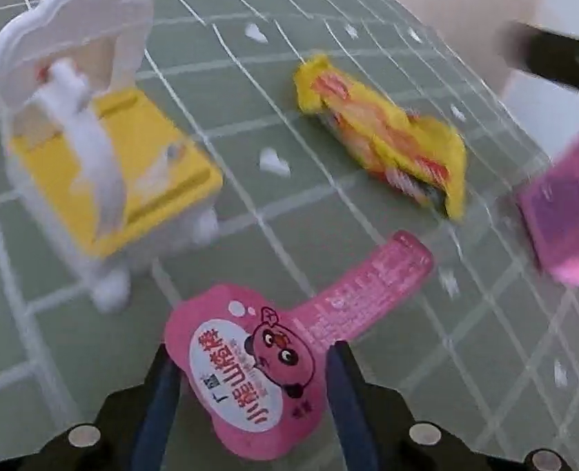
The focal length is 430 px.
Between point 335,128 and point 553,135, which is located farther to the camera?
point 553,135

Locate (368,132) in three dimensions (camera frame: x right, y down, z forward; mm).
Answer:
(39, -50, 202)

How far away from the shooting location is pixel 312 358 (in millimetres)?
123

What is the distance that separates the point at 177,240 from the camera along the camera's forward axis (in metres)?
0.147

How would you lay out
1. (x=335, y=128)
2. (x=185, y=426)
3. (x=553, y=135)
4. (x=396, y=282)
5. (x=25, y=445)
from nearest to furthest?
(x=25, y=445), (x=185, y=426), (x=396, y=282), (x=335, y=128), (x=553, y=135)

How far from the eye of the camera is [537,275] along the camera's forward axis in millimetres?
251

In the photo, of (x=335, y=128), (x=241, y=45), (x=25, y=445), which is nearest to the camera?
(x=25, y=445)

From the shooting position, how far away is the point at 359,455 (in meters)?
0.082

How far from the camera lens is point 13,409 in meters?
0.100

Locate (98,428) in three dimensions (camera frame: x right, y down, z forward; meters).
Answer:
(-0.039, 0.040, 0.074)

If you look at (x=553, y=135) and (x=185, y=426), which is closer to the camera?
(x=185, y=426)

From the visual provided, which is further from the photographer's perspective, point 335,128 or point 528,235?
point 528,235

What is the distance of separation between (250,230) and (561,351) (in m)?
0.214

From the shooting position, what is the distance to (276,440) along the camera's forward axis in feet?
0.340

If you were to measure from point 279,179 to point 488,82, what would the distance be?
2.638 feet

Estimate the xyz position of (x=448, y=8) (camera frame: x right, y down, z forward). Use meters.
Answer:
(0.340, -0.472, 0.753)

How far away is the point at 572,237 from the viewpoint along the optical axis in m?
0.230

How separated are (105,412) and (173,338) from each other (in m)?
0.035

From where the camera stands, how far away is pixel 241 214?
17.5 cm

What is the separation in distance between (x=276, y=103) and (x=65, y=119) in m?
0.148

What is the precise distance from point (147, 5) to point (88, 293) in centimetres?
9.9

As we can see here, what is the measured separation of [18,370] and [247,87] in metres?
0.178

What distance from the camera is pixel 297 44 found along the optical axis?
267mm
